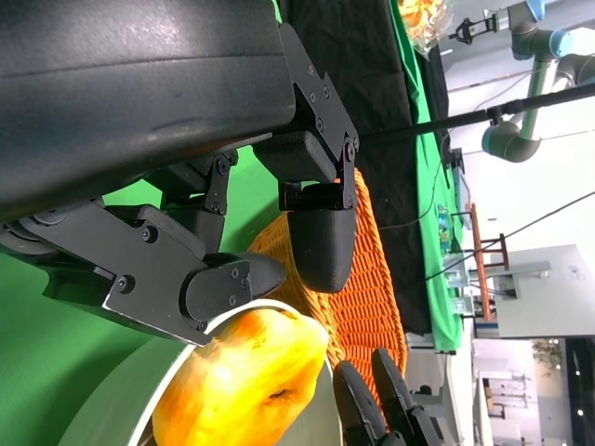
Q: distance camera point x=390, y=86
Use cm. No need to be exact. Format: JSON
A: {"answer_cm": 81}
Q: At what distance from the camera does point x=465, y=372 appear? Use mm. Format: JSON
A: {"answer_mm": 1479}
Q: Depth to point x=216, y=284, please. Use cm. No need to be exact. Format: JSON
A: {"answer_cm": 10}
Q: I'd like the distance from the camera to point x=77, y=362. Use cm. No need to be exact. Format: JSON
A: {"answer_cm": 20}
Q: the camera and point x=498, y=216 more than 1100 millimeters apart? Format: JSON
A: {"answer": true}
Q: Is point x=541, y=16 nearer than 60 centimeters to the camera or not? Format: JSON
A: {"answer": false}
